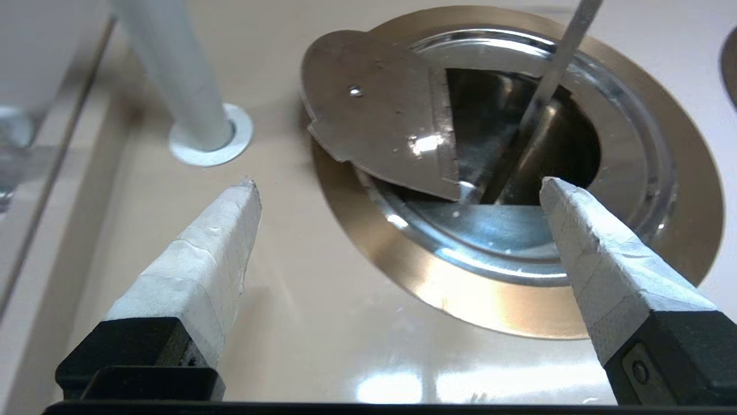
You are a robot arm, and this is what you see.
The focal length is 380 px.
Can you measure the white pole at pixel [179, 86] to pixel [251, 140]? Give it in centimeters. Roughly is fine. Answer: 7 centimeters
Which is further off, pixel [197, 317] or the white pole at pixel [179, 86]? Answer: the white pole at pixel [179, 86]
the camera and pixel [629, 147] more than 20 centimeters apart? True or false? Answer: true
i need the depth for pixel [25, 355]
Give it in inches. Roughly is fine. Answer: 7 inches
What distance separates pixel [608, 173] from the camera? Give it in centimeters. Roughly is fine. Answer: 27 centimeters
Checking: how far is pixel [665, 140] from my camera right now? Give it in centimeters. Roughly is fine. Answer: 29 centimeters
